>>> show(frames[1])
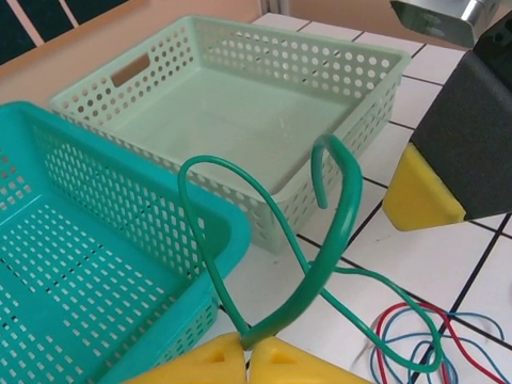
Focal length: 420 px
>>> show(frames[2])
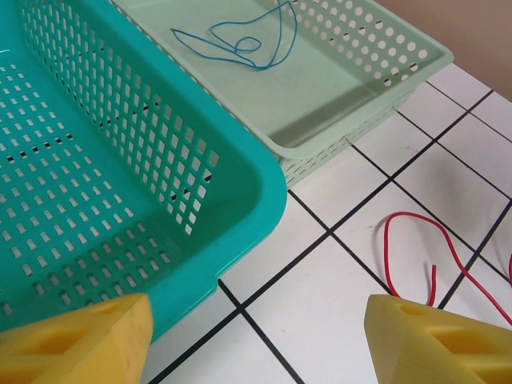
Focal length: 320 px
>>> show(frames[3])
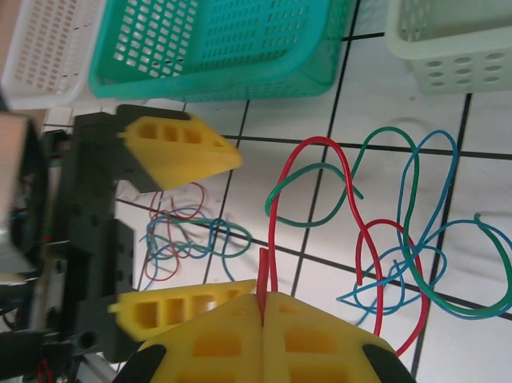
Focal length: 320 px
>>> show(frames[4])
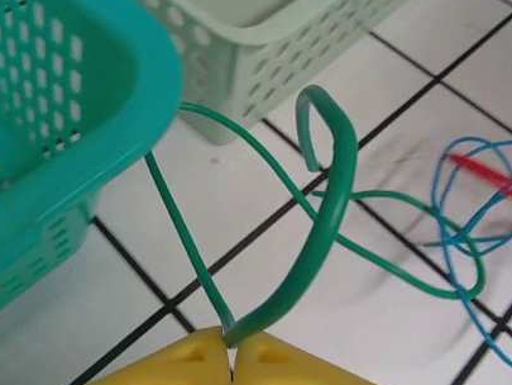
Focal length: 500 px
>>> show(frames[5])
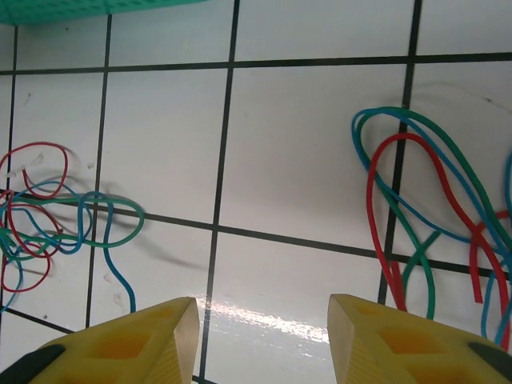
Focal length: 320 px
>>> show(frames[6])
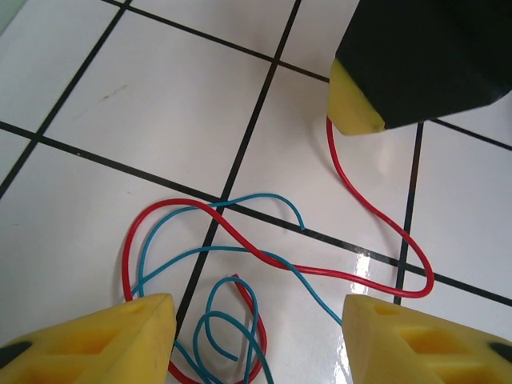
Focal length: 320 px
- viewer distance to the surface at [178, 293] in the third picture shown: 0.134 m
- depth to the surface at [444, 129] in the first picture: 0.153 m
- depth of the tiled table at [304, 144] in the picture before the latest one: 0.176 m
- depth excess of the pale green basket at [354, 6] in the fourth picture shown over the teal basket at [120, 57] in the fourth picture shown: 0.108 m
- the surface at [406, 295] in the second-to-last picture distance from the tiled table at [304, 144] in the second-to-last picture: 0.094 m
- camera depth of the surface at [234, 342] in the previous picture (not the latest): 0.193 m
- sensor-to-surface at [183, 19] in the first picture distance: 0.599 m
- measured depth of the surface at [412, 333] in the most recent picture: 0.071 m
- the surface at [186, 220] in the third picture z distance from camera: 0.350 m
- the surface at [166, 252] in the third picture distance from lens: 0.365 m
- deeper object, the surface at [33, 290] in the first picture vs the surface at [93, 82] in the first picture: The surface at [93, 82] in the first picture
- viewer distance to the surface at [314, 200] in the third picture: 0.276 m
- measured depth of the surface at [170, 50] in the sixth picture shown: 0.189 m
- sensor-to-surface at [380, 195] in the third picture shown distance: 0.246 m
